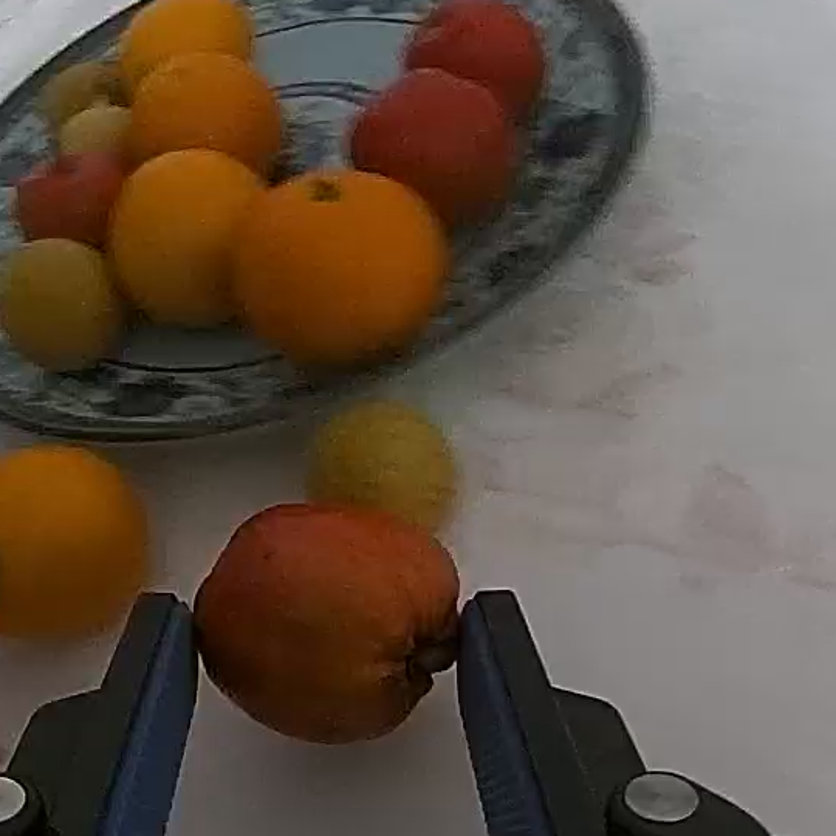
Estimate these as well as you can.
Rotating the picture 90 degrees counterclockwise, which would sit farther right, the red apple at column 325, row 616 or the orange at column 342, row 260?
the red apple
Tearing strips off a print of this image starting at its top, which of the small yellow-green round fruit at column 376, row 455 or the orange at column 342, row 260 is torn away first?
the orange
